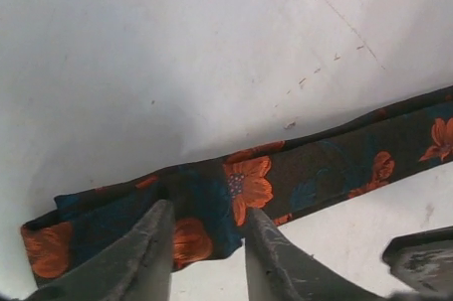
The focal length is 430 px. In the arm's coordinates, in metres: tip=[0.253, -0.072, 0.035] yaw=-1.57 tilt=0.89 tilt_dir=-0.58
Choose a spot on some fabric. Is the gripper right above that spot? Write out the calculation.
Fabric: at (290, 177)
Going straight down, the gripper lands at: (188, 209)
Gap right in the picture ≈ 0.059 m
Gap up in the picture ≈ 0.004 m
Picture right, in the arm's axes = (cos(yaw), sin(yaw)) = (cos(-1.57), sin(-1.57)) = (0.001, -1.000)
Picture up, in the arm's axes = (-sin(yaw), cos(yaw)) = (1.000, 0.001)
Move = gap right × picture right + gap up × picture up = 0.059 × (0.001, -1.000) + 0.004 × (1.000, 0.001) = (0.004, -0.059) m
Goal = tip + move = (0.253, -0.072) + (0.004, -0.059) = (0.257, -0.131) m
Distance to move = √(0.004² + (-0.059)²) = 0.059 m
Lined up (within 0.02 m)? 0.059 ≥ 0.02, so no
